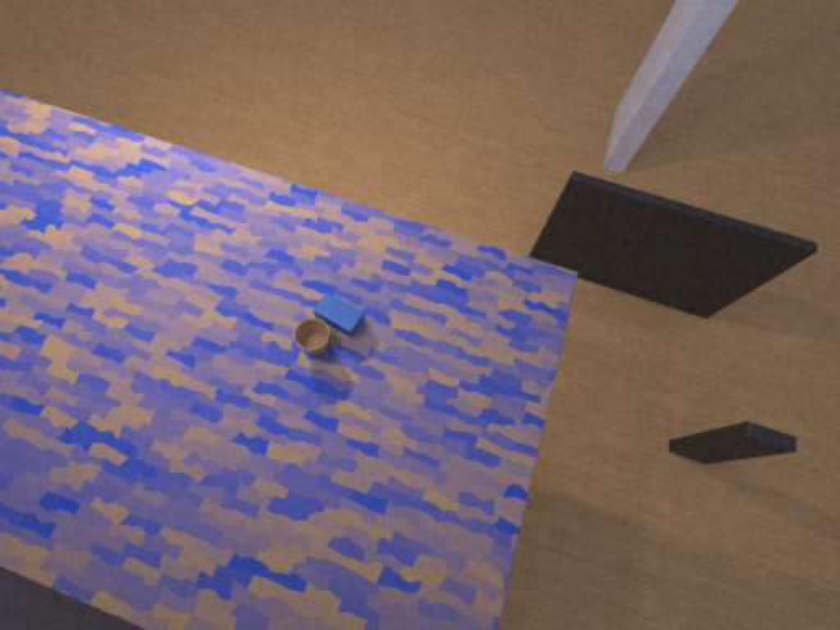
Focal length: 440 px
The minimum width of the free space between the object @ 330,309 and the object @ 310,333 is 0.7in.
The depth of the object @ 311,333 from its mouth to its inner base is 2.2in.
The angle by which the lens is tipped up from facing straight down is 24°.
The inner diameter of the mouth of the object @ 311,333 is 2.6in.
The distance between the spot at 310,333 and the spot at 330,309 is 2.7in.
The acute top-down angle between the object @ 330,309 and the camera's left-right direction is 30°.
